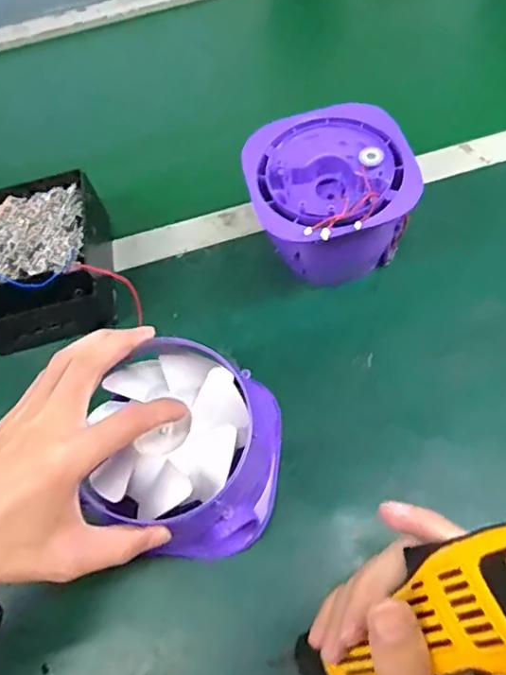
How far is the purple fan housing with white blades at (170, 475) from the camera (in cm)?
37.9
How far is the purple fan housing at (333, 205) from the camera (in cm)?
48.6
